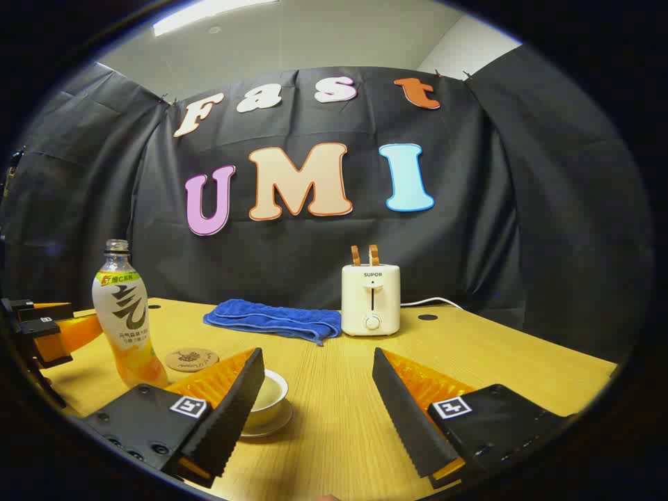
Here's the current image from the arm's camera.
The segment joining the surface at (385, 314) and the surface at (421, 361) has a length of 14 cm.
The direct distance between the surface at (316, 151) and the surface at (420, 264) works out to 63 cm.
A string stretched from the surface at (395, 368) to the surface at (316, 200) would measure 74 cm.
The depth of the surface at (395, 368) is 12 cm.
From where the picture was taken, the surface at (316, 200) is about 79 cm away.
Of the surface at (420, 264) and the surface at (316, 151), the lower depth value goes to the surface at (420, 264).
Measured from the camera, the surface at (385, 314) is 43 cm away.
